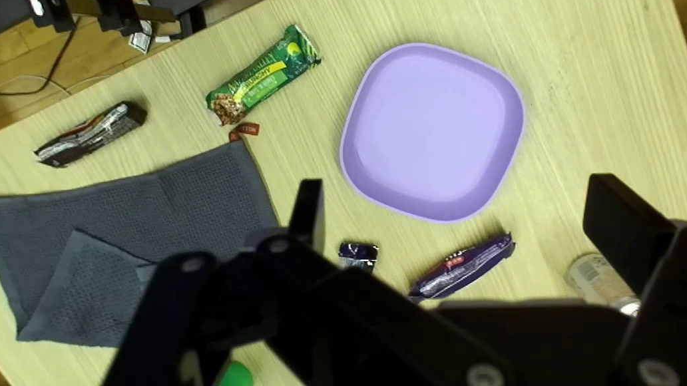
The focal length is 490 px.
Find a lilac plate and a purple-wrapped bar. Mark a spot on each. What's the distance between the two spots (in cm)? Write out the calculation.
Lilac plate: at (433, 134), depth ≈ 54.7 cm
Purple-wrapped bar: at (463, 267), depth ≈ 55.8 cm
Gap in the image plane ≈ 15.8 cm
Depth gap = 55.8 − 54.7 = 1.1 cm
Distance = √(gap in the image plane² + depth gap²) = √(15.8² + 1.1²) = 15.8 cm
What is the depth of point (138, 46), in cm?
123.5
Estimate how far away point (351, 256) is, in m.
0.575
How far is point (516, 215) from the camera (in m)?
0.571
